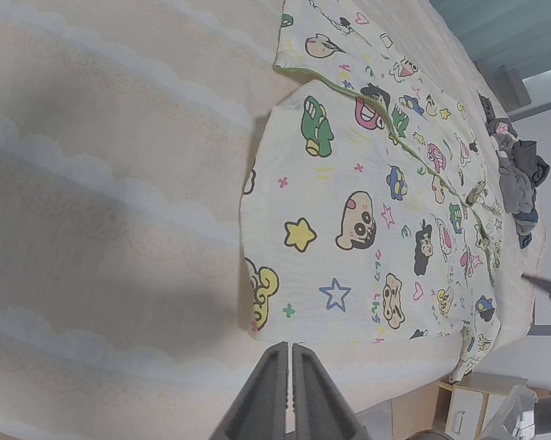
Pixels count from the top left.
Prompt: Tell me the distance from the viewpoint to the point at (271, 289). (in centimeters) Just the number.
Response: 13.9

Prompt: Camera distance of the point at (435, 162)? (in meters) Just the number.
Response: 0.299

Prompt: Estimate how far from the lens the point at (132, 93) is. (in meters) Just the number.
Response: 0.125

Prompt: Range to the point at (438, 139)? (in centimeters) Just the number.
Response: 33.9

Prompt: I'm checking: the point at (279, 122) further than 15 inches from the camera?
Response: No.

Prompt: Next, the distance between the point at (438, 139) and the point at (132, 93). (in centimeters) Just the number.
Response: 40.9

